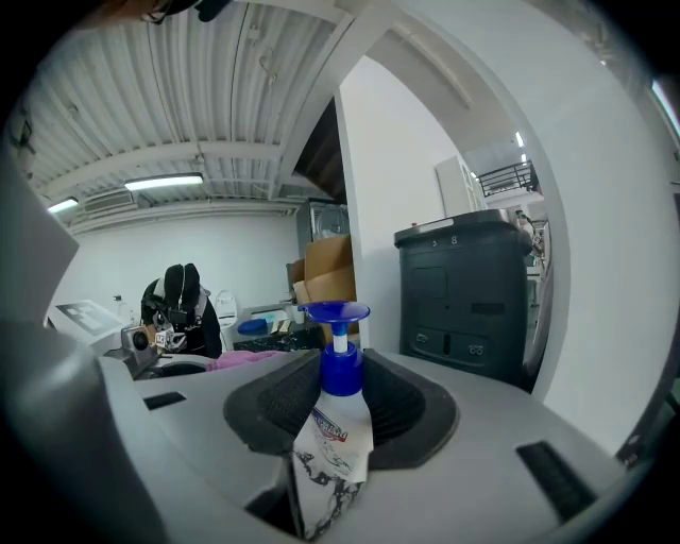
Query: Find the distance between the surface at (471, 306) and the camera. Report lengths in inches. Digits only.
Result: 18.7
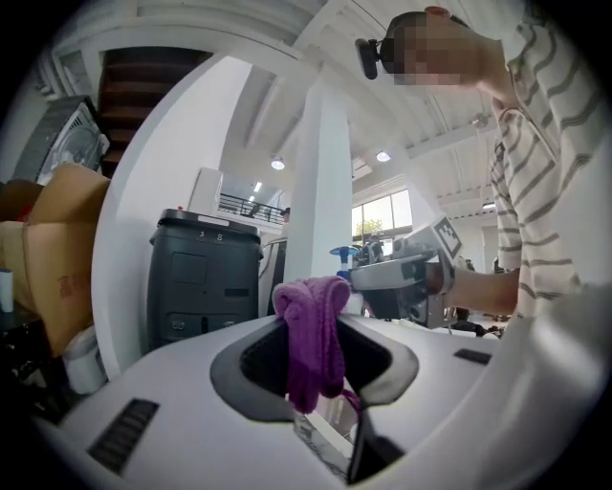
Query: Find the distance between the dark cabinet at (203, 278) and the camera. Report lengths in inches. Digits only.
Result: 21.2
